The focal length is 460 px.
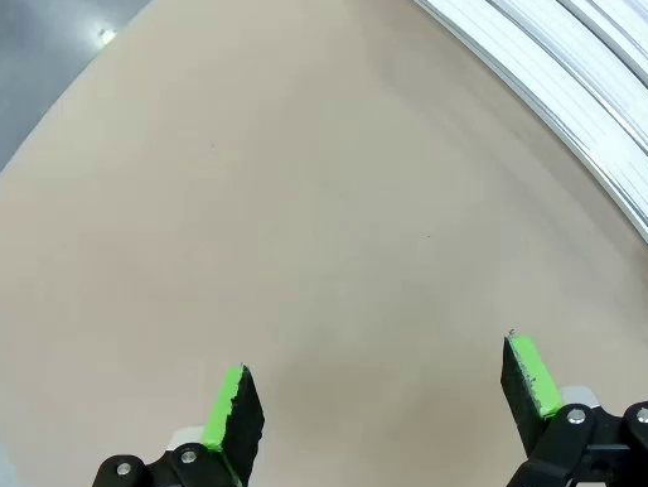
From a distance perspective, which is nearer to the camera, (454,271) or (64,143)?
(454,271)

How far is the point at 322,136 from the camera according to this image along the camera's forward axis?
25.9 cm

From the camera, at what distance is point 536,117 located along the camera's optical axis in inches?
9.07

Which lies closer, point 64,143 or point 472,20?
point 472,20

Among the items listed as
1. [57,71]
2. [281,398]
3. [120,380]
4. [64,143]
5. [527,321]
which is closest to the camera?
[527,321]

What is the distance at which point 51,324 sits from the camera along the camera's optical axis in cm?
29.9

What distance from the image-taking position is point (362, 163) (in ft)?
0.827

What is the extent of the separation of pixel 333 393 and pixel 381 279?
0.069m

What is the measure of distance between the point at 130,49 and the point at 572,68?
30.2cm

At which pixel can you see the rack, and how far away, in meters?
(566,70), 0.221 meters

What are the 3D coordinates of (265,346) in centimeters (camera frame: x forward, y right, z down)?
(25.7, -3.4, 5.9)

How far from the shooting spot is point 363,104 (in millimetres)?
255

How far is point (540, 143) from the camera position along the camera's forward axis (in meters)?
0.229

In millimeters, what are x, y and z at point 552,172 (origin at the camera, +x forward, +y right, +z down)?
(226, 125, -38)

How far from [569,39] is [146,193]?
28.2cm

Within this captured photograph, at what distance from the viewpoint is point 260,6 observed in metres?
0.277

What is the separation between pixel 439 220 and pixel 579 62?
127 mm

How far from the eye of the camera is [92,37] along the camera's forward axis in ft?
4.703
